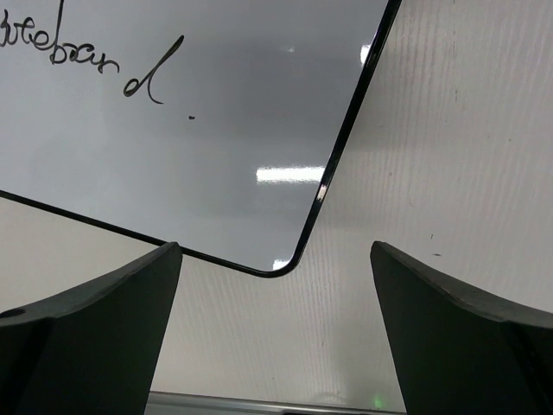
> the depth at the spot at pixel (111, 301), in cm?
Close to 8.8 cm.
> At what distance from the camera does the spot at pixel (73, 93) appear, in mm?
Roughly 202 mm.
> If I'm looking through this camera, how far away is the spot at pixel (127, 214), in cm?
I'd estimate 24.1 cm.
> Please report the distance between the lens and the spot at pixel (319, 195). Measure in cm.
About 21.2 cm.
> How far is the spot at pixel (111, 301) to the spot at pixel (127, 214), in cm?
Close to 16.8 cm.
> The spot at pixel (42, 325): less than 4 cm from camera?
no
